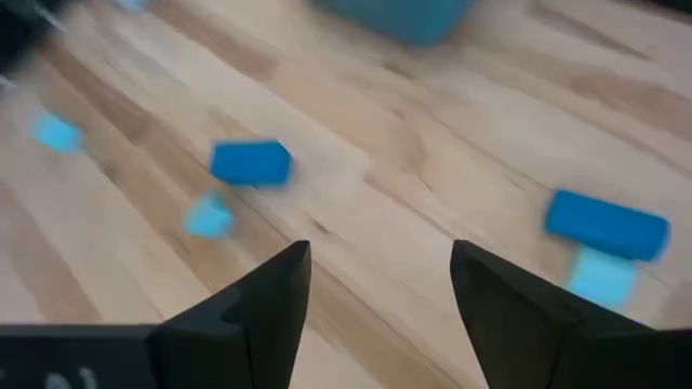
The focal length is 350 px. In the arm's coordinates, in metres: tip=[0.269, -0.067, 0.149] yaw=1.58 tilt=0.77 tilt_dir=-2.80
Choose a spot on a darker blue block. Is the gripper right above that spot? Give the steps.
Darker blue block: at (623, 231)
Spot straight below the gripper: (431, 296)
Offset right in the image ≈ 0.123 m
Offset up in the image ≈ 0.036 m
Image right, in the arm's axes = (cos(yaw), sin(yaw)) = (cos(1.58), sin(1.58)) = (-0.009, 1.000)
Image up, in the arm's axes = (-sin(yaw), cos(yaw)) = (-1.000, -0.009)
Move = offset right × image right + offset up × image up = 0.123 × (-0.009, 1.000) + 0.036 × (-1.000, -0.009) = (-0.037, 0.123) m
New position = tip + move = (0.269, -0.067) + (-0.037, 0.123) = (0.232, 0.056) m
Distance to move = √((-0.037)² + 0.123²) = 0.128 m
Lined up (within 0.02 m)? 0.128 ≥ 0.02, so no
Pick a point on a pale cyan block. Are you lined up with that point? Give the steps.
Pale cyan block: at (603, 271)
Spot straight below the gripper: (431, 296)
Offset right in the image ≈ 0.114 m
Offset up in the image ≈ 0.013 m
Image right, in the arm's axes = (cos(yaw), sin(yaw)) = (cos(1.58), sin(1.58)) = (-0.009, 1.000)
Image up, in the arm's axes = (-sin(yaw), cos(yaw)) = (-1.000, -0.009)
Move = offset right × image right + offset up × image up = 0.114 × (-0.009, 1.000) + 0.013 × (-1.000, -0.009) = (-0.014, 0.114) m
New position = tip + move = (0.269, -0.067) + (-0.014, 0.114) = (0.255, 0.047) m
Distance to move = √((-0.014)² + 0.114²) = 0.115 m
Lined up (within 0.02 m)? 0.115 ≥ 0.02, so no
